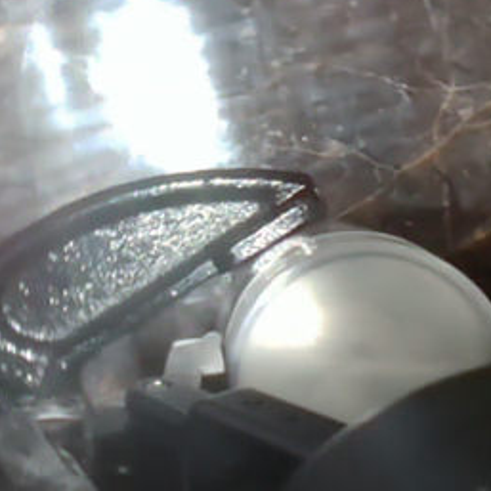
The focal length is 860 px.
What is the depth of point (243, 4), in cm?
27.2
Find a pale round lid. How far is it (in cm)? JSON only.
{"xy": [367, 320], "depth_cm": 20.4}
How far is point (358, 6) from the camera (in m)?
0.271
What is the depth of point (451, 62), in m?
0.270
